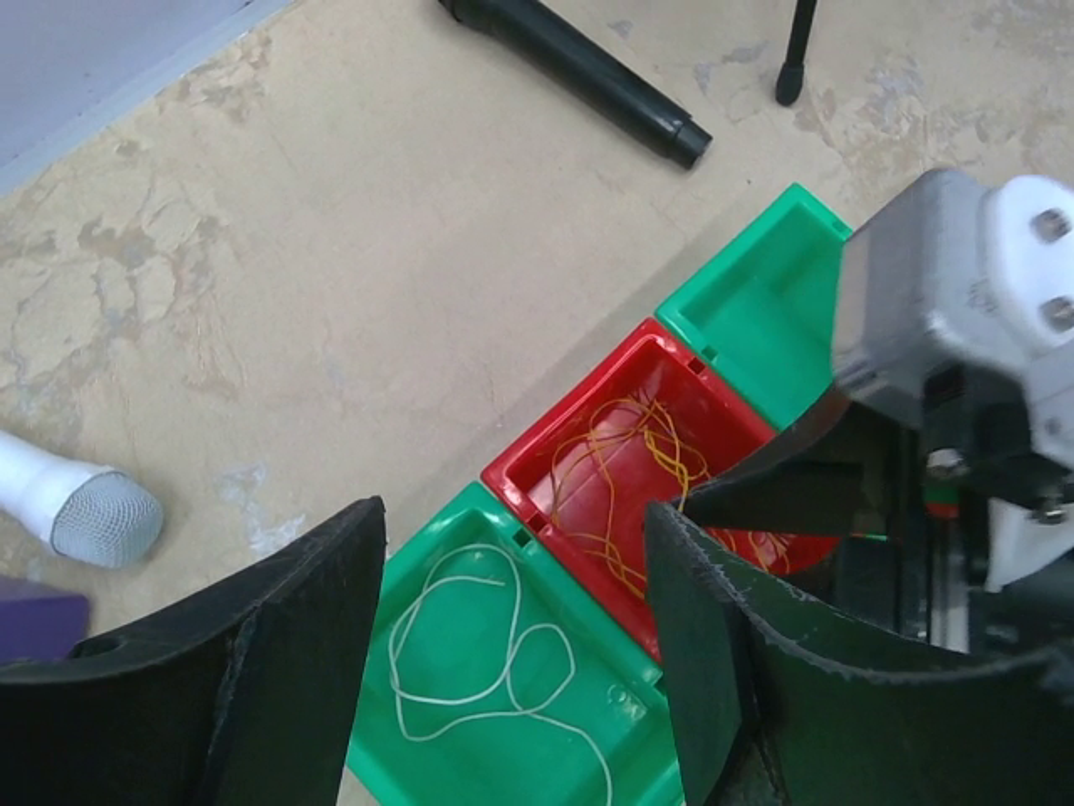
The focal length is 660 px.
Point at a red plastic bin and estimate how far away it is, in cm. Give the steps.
Location: (650, 368)
Edges: (568, 568), (741, 399)
Size in pixels = sqrt((741 - 568)^2 + (568 - 399)^2) = 242 px
Physical size ≈ 11.9 cm
Depth = focal length * physical size / size in pixels = 660 * 11.9 / 242 = 32.5 cm
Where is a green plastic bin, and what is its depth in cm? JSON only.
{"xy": [755, 311], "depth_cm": 42.2}
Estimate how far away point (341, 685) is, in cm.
11.6
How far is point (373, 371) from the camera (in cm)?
39.3
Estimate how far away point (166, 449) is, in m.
0.370
